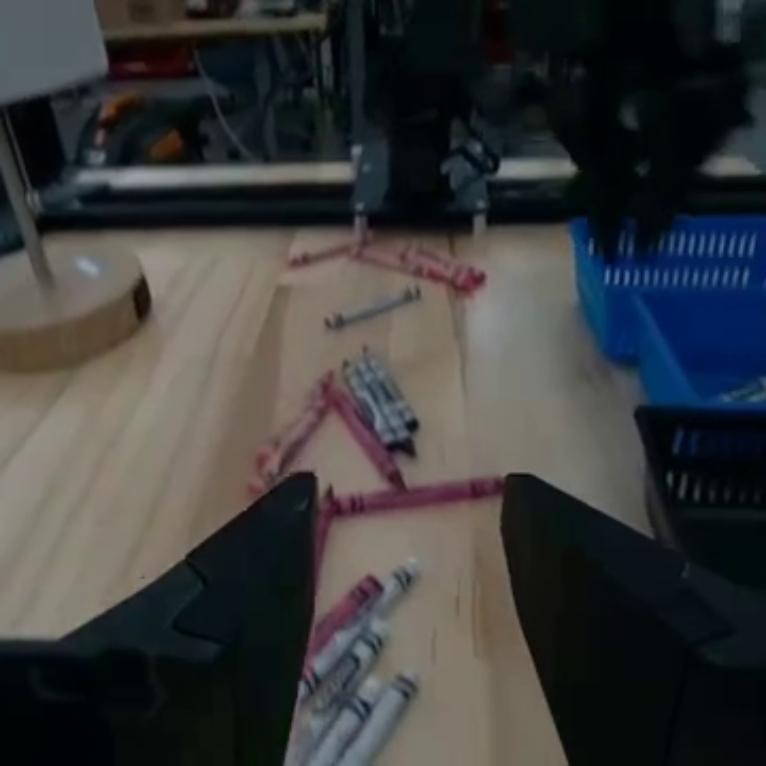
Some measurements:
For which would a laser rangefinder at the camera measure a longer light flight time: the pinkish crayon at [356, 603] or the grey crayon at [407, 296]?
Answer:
the grey crayon
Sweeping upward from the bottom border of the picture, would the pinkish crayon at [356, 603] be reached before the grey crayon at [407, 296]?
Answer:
yes
